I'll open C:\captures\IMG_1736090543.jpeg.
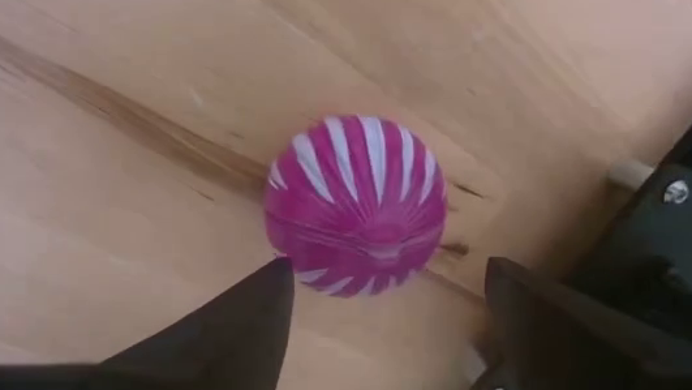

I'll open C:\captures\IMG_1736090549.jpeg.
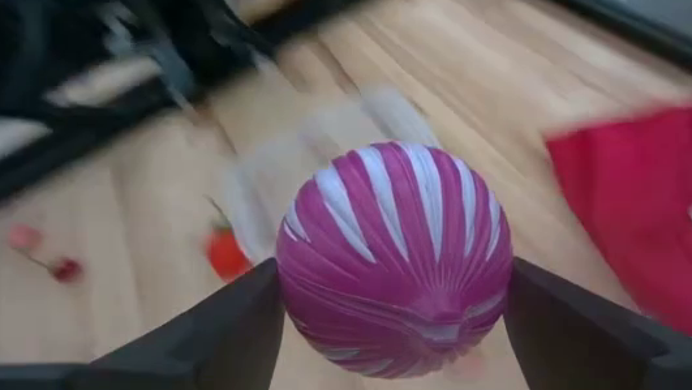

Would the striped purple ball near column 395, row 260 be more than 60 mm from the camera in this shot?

yes

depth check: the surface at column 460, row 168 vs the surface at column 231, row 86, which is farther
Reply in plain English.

the surface at column 231, row 86

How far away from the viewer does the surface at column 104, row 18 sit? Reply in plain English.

I'd estimate 325 mm.

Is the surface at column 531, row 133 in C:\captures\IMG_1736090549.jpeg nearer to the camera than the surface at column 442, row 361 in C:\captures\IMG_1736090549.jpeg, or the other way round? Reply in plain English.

The surface at column 442, row 361 in C:\captures\IMG_1736090549.jpeg, I think.

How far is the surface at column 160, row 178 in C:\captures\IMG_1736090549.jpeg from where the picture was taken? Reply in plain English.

Maybe 474 mm.

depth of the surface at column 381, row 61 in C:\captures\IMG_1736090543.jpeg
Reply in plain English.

140 mm.

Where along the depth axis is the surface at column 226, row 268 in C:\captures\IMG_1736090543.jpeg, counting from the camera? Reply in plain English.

Roughly 155 mm from the viewpoint.

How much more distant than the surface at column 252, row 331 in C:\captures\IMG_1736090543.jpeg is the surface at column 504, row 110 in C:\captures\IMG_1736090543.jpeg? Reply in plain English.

Estimated 84 mm.

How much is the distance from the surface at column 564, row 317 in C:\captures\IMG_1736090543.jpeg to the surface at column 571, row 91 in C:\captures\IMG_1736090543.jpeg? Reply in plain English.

I get 119 mm.

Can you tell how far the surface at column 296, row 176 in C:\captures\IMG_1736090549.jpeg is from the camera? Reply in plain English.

414 mm, roughly.

